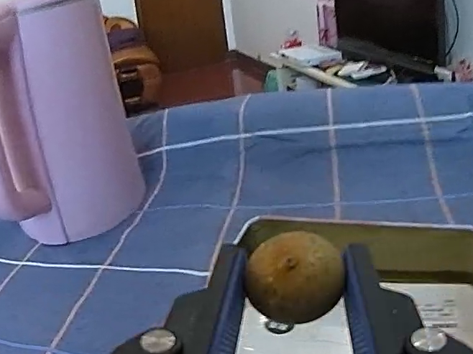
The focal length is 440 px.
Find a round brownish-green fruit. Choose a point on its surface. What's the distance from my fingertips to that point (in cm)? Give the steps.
Where the fingertips would meet: at (292, 260), depth: about 13.1 cm
Round brownish-green fruit: at (295, 276), depth: about 10.5 cm
Forward = object depth - fingertip depth = 10.5 - 13.1 = -2.6 cm
Right of the fingertips: about 0.1 cm
Down from the fingertips: about -0.3 cm
Total distance = sqrt(forward^2 + right^2 + down^2) = sqrt((-2.6)^2 + 0.1^2 + (-0.3)^2) = 2.6 cm
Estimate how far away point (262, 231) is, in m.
0.280
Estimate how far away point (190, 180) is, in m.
0.430
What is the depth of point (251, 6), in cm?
379.9
